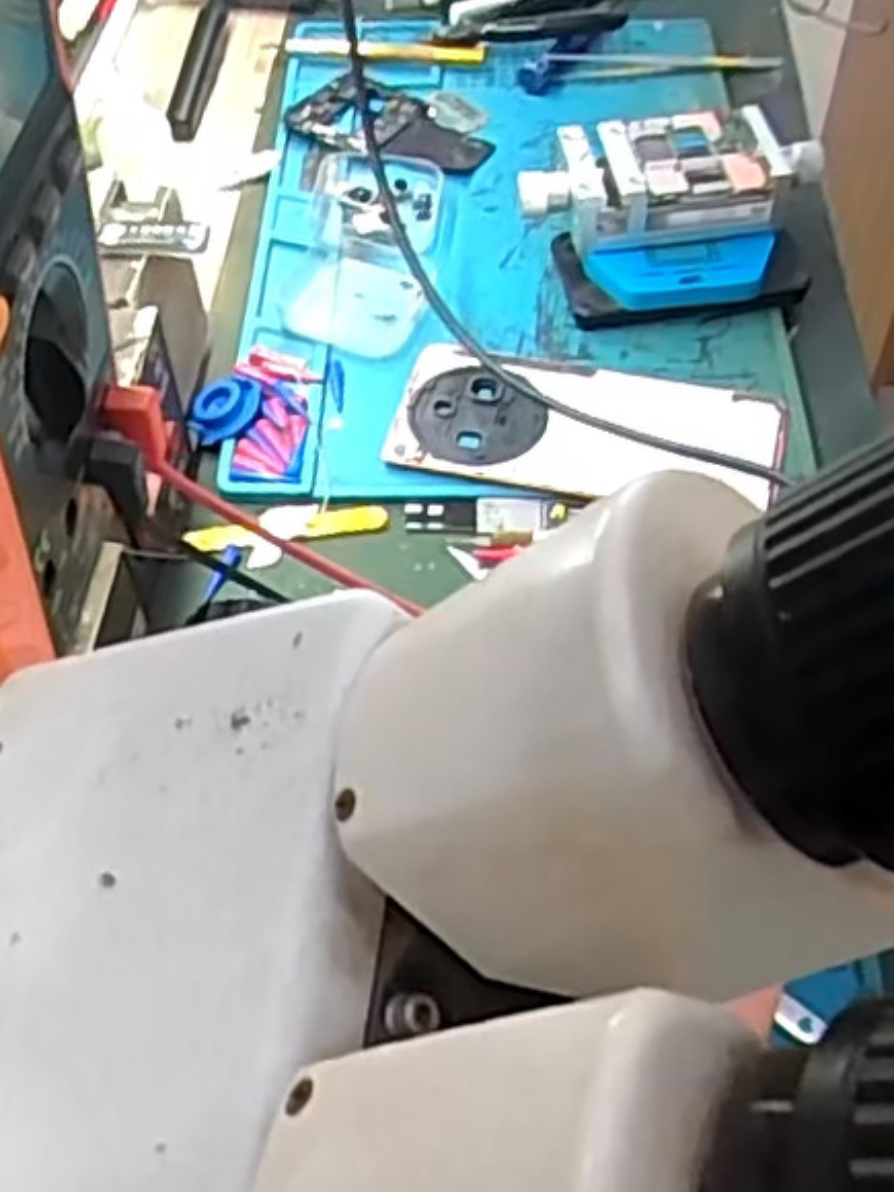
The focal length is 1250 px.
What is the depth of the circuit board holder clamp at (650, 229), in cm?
57.6
